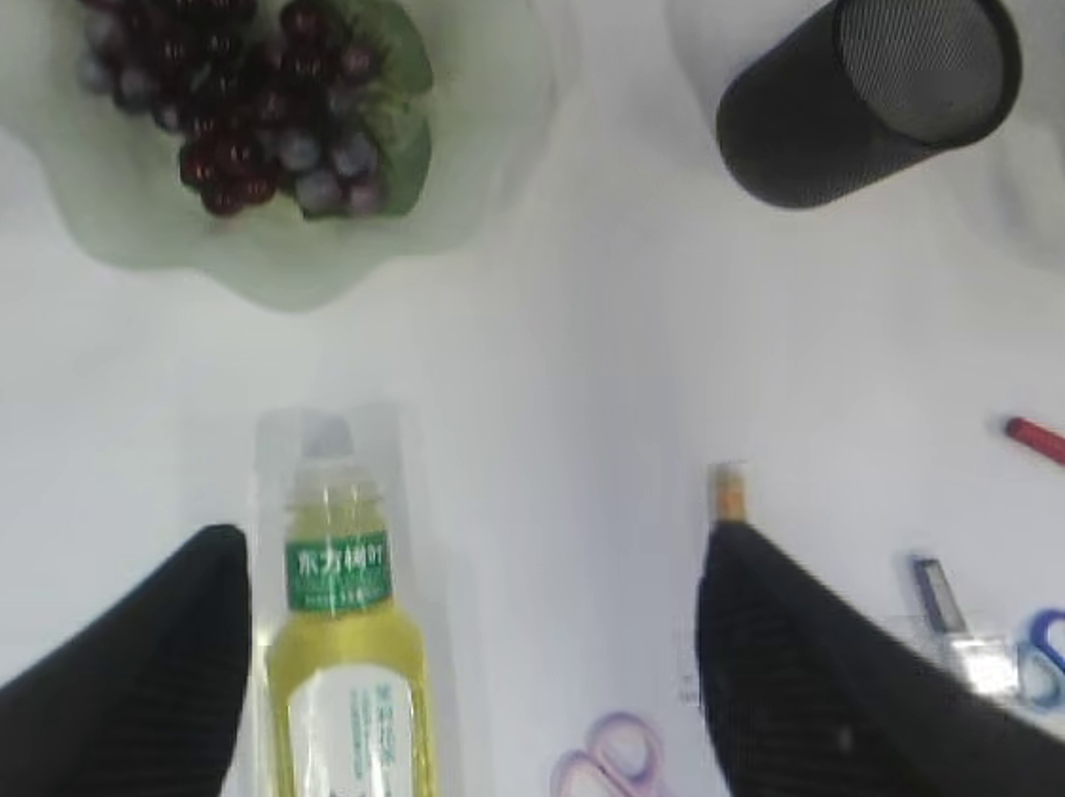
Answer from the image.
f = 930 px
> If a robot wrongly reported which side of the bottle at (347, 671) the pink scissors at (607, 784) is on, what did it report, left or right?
Left
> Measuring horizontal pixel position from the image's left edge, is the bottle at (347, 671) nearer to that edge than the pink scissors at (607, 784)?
Yes
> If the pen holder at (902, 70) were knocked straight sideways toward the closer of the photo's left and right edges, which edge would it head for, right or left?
Right
